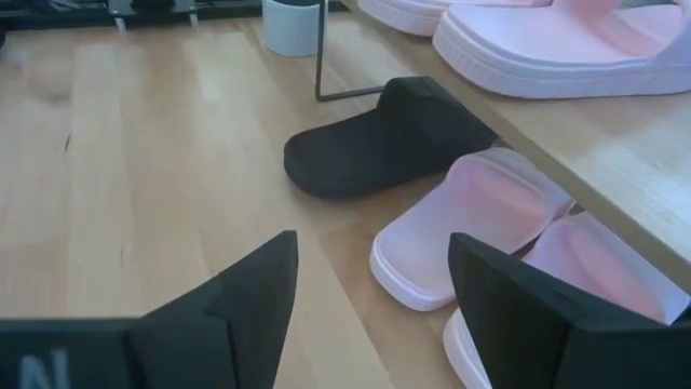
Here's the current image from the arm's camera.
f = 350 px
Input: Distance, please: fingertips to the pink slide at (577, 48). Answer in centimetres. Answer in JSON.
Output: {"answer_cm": 20.5}
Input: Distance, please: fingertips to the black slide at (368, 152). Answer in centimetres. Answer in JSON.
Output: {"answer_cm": 26.2}
